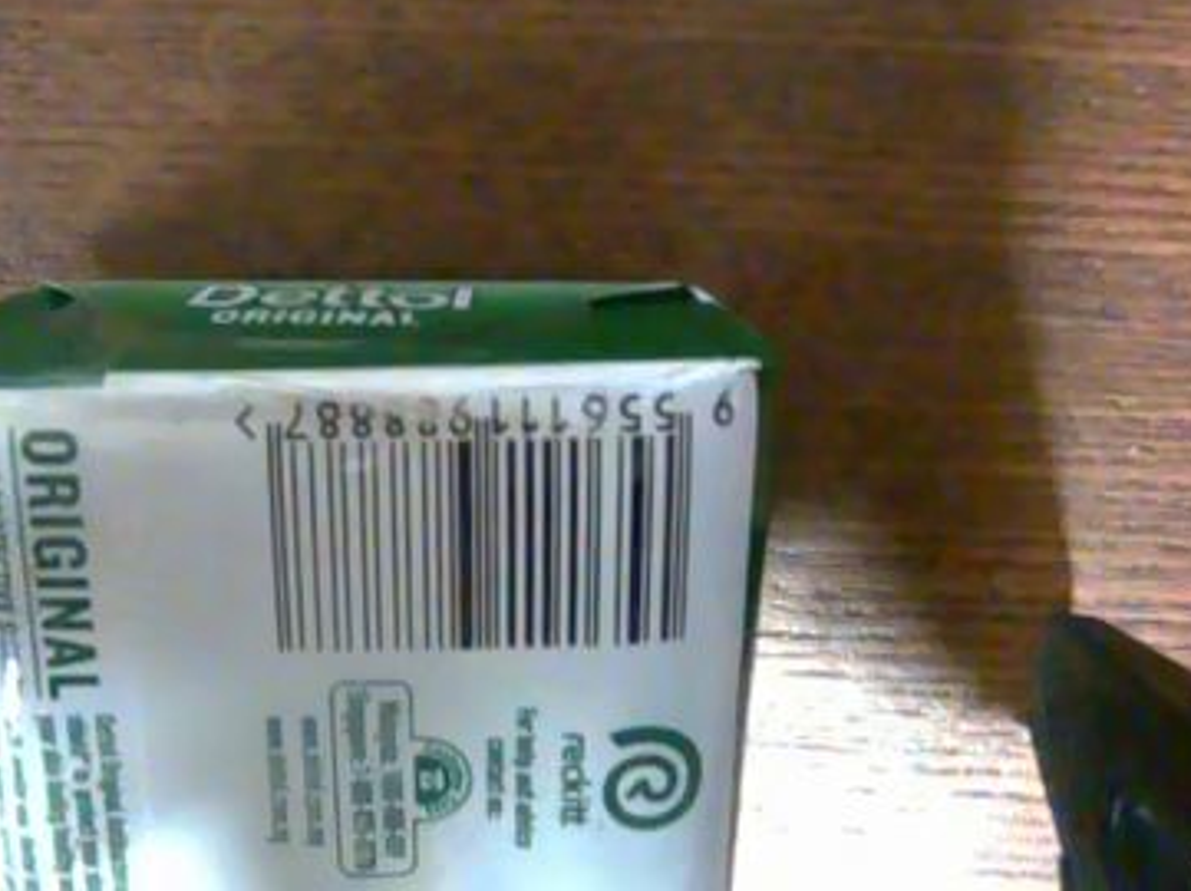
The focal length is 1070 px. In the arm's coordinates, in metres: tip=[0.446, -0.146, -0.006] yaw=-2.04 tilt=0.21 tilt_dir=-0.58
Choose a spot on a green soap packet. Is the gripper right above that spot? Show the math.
Green soap packet: at (357, 562)
Where the gripper would land: (460, 686)
Error right in the image ≈ -0.007 m
Error up in the image ≈ 0.023 m
Image right, in the arm's axes = (cos(yaw), sin(yaw)) = (cos(-2.04), sin(-2.04)) = (-0.452, -0.892)
Image up, in the arm's axes = (-sin(yaw), cos(yaw)) = (0.892, -0.452)
Move = error right * image right + error up * image up = -0.007 * (-0.452, -0.892) + 0.023 * (0.892, -0.452) = (0.024, -0.004) m
Goal = tip + move = (0.446, -0.146) + (0.024, -0.004) = (0.470, -0.150) m
Distance to move = sqrt(0.024^2 + (-0.004)^2) = 0.024 m
Lined up (within 0.02 m)? 0.024 >= 0.02, so no
